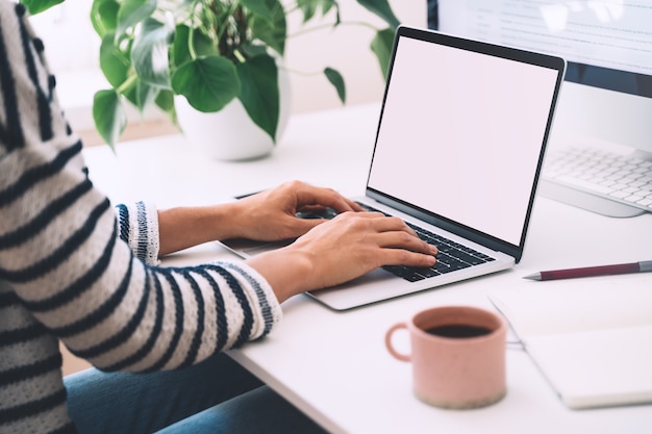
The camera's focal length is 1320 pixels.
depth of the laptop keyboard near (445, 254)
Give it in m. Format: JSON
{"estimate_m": 1.48}
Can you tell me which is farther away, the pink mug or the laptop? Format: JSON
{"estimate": "laptop"}
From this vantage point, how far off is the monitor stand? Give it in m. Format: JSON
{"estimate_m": 1.67}
